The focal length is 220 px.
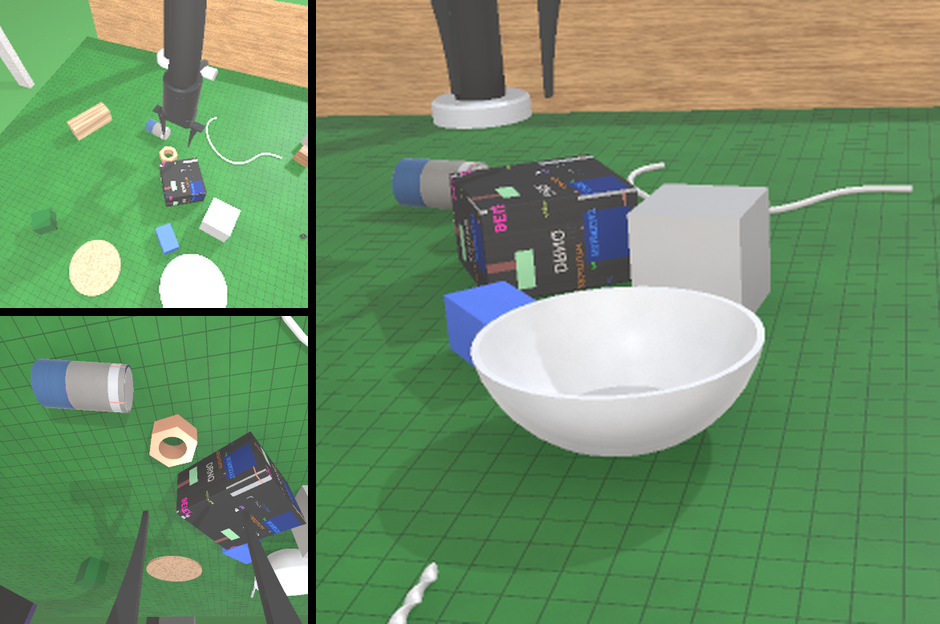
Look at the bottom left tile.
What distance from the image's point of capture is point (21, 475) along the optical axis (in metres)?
0.264

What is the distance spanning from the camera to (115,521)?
31.3cm

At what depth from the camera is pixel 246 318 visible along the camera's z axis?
0.448ft

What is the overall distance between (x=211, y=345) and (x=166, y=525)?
9.06 inches

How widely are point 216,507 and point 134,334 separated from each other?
14.6 cm

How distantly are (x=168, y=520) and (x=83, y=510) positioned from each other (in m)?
0.115

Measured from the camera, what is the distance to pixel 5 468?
10.20 inches

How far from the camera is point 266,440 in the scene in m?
0.196

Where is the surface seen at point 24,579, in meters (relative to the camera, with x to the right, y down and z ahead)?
(-0.275, 0.235, 0.498)

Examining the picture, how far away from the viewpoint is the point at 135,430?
0.672 feet

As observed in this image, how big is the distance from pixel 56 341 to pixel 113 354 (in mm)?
40

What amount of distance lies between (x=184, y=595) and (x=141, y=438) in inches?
17.17

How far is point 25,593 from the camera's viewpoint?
563 millimetres

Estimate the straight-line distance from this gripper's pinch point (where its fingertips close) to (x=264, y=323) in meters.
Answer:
0.131

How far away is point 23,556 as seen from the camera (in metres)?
0.416

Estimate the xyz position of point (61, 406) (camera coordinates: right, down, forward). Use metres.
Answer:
(-0.065, -0.045, 0.162)

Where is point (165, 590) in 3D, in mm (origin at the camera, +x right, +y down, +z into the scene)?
(27, 267, 485)

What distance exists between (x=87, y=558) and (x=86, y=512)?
0.464ft

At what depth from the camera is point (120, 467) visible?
23.9cm
